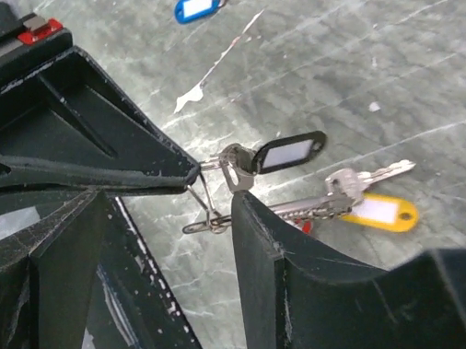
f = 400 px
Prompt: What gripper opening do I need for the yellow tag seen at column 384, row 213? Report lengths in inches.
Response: approx. 0.8 inches

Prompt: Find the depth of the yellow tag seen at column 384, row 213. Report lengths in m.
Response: approx. 0.251 meters

